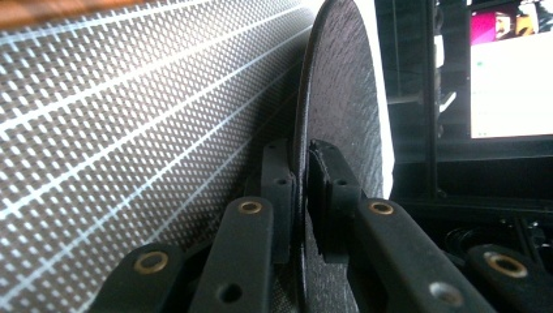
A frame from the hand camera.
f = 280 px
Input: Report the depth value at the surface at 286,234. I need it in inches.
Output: Around 3.2 inches.
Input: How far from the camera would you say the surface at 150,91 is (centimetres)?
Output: Around 7.4 centimetres.
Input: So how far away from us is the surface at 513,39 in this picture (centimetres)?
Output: Around 128.1 centimetres.
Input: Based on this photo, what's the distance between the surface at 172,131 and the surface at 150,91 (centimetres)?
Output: Around 1.2 centimetres.
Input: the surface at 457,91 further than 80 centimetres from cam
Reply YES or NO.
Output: YES.
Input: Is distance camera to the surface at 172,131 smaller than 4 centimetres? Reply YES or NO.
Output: NO.
